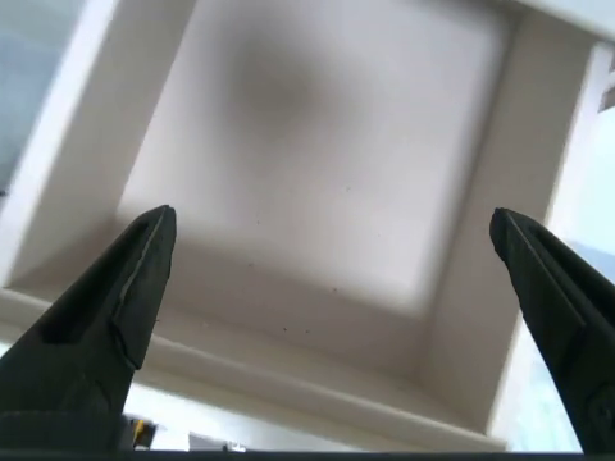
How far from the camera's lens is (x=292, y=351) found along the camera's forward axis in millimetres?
364

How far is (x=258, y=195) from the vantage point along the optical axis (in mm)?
399

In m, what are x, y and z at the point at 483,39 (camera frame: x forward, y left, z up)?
(0.400, -0.168, 0.183)

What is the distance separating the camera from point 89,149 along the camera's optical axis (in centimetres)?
31.8

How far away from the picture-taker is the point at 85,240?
1.136ft

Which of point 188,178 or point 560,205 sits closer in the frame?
point 560,205

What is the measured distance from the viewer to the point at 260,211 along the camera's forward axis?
0.398 meters

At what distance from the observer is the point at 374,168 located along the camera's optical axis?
407 mm

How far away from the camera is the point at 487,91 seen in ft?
1.326

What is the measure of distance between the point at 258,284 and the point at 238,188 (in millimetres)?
92

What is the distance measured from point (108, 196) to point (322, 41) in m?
0.244

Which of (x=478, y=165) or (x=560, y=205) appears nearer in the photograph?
(x=560, y=205)

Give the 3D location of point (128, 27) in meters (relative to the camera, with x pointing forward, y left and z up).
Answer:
(0.317, 0.136, 0.154)

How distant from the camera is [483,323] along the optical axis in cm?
32.5

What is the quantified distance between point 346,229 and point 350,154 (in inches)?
2.87

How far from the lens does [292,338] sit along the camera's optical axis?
39.6 cm

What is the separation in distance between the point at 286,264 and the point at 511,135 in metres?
0.228

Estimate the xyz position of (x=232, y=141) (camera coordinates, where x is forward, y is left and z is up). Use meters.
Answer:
(0.399, 0.071, 0.085)

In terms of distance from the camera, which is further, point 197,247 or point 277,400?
point 197,247

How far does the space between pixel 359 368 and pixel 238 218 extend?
0.179 m

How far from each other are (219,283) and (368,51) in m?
0.262
